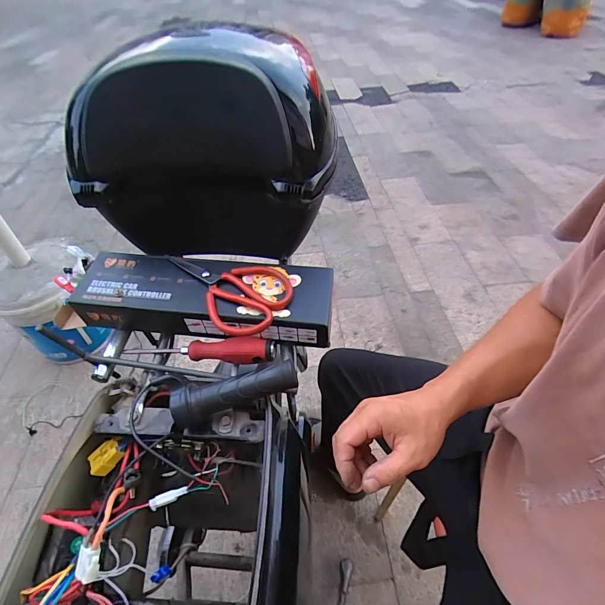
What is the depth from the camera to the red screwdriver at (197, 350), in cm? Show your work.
Edge pixels: (124, 350), (273, 350)
True span across the line of sight ≈ 19.4 cm
Span in the image = 273 - 124 = 149 px
Focal length ≈ 360 px
Depth = focal length × true span / span in the image = 360 × 19.4 / 149 = 46.9 cm
